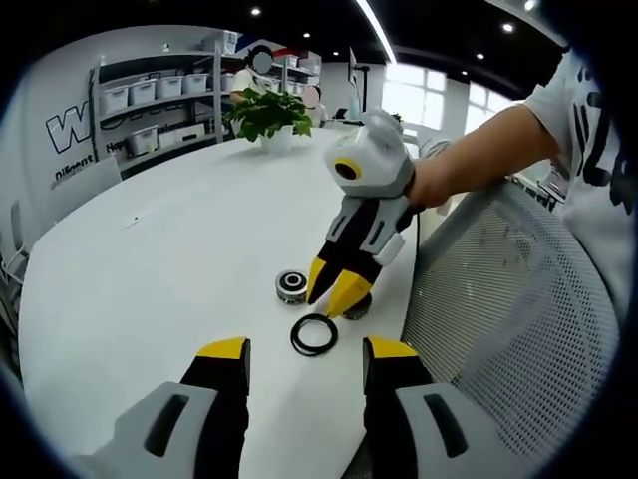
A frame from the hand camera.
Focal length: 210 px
Where along the depth axis is the surface at (x=313, y=213), counting from the camera? Use a full sentence.

The range from the camera to the surface at (x=313, y=213) is 16.5in.

how far the surface at (x=244, y=99) from the surface at (x=345, y=126)
Use a full sentence.

Measured point to point, the surface at (x=244, y=99) and the surface at (x=345, y=126) are 53.1in apart.

Along the viewing direction, how far away is the surface at (x=345, y=126)? Use a full sentence.

The range from the camera to the surface at (x=345, y=126) is 71.2in.

